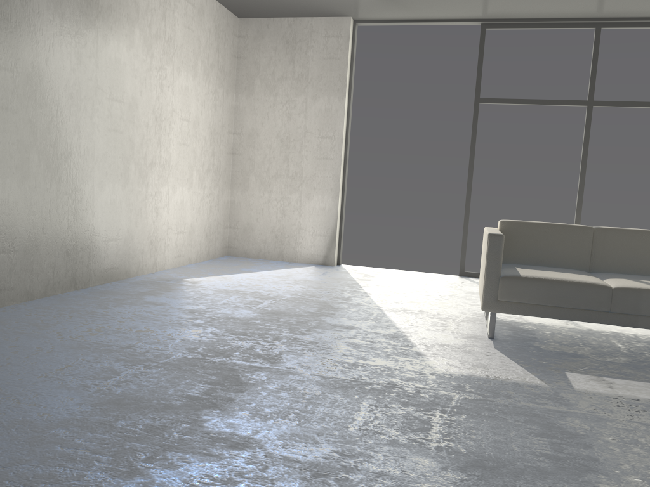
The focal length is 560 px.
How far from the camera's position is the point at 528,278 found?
3078 mm

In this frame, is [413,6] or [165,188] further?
[413,6]

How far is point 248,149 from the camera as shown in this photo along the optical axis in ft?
19.5

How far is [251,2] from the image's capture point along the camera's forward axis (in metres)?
5.33

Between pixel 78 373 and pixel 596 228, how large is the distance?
3047 mm

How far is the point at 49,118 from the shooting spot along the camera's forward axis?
3375 mm

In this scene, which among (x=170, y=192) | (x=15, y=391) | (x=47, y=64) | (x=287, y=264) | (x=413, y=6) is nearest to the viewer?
(x=15, y=391)

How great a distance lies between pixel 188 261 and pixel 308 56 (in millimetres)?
2386

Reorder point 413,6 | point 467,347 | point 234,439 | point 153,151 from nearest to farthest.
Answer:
1. point 234,439
2. point 467,347
3. point 153,151
4. point 413,6

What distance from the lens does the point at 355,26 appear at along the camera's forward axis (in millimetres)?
5681

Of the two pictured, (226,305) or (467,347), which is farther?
(226,305)

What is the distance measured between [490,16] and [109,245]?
3.97m

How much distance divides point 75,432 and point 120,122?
287 cm

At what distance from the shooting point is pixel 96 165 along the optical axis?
384cm

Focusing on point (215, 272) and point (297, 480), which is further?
point (215, 272)

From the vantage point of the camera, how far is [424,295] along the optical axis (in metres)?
4.41

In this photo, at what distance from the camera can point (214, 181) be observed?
5645 millimetres

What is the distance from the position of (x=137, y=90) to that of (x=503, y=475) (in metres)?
3.72

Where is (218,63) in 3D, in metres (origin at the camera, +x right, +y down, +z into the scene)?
(-1.04, -1.76, 5.49)

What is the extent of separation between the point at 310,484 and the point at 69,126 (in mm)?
2948

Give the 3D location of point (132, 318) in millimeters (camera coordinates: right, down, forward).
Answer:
(-1059, 411, 3104)

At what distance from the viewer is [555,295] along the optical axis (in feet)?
9.97

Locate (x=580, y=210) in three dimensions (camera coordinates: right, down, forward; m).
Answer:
(2.42, -0.32, 5.34)
